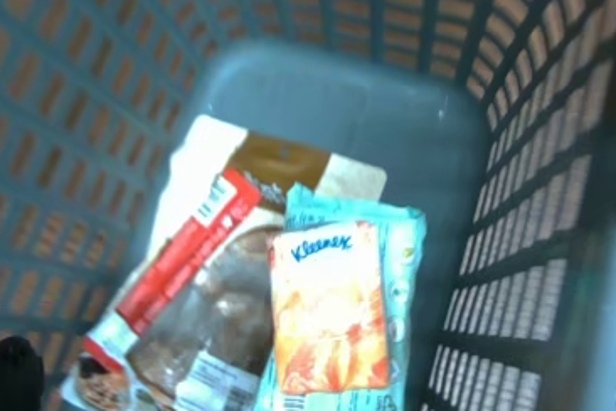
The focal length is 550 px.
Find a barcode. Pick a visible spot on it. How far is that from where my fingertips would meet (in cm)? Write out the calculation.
Where the fingertips would meet: pixel (314, 369), depth ≈ 9.5 cm
Barcode: pixel (223, 191), depth ≈ 39.1 cm
Forward = object depth − fingertip depth = 39.1 − 9.5 = 29.6 cm
Right of the fingertips ≈ -6.8 cm
Down from the fingertips ≈ -2.3 cm
Straight-line distance = √(forward² + right² + down²) = √(29.6² + (-6.8)² + (-2.3)²) = 30.5 cm
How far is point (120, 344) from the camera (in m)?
0.36
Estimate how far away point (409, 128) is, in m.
0.41
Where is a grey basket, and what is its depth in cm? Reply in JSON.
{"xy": [54, 10], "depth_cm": 28.8}
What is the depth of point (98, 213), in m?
0.36
